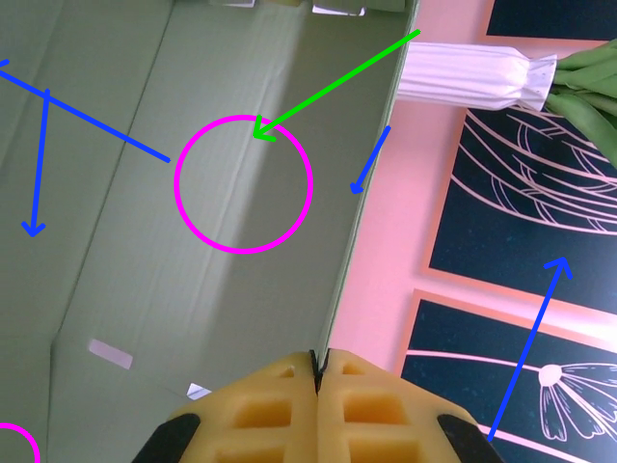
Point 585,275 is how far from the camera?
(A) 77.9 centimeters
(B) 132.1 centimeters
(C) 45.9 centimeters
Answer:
C
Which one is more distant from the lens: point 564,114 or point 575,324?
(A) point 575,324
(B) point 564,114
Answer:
A
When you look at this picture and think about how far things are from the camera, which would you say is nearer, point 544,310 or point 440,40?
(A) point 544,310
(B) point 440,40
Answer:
A
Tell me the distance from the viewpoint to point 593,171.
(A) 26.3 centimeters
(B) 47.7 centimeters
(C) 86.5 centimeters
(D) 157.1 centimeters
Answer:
B
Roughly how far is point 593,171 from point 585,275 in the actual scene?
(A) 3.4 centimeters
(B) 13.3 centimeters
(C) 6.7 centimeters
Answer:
B
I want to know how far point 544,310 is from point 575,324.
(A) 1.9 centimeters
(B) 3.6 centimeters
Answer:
B
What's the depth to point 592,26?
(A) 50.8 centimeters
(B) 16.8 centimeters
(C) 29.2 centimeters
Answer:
A
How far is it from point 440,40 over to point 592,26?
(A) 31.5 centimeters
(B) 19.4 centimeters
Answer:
B
